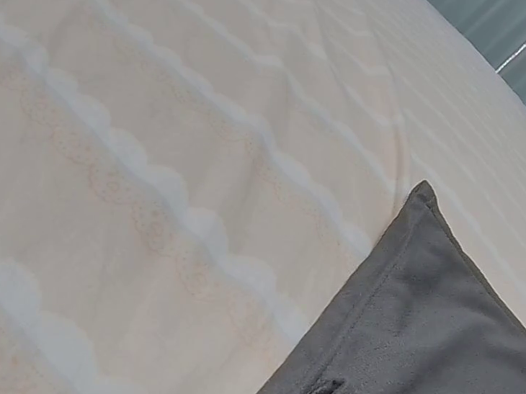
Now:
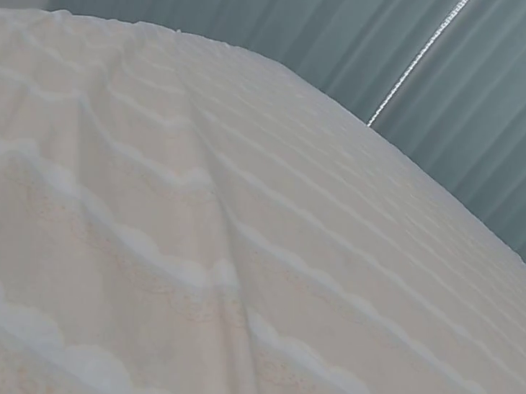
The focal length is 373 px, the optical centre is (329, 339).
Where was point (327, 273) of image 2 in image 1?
[449, 148]
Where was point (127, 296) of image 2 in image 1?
[354, 114]
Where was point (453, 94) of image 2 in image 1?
out of view
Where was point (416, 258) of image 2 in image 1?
[510, 170]
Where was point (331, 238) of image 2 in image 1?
[454, 132]
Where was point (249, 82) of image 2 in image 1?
[403, 13]
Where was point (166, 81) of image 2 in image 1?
[350, 3]
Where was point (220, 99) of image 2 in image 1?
[385, 24]
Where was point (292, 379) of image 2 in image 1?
[425, 180]
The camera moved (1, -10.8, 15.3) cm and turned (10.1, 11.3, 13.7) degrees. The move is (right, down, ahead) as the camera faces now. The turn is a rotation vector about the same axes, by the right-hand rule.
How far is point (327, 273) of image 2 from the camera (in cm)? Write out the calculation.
Match in image 1: (449, 148)
Lens distortion: too large to triangulate
Estimated depth ≈ 25.6 cm
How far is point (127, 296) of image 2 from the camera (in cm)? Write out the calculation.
Match in image 1: (354, 114)
Lens distortion: too large to triangulate
Estimated depth ≈ 14.3 cm
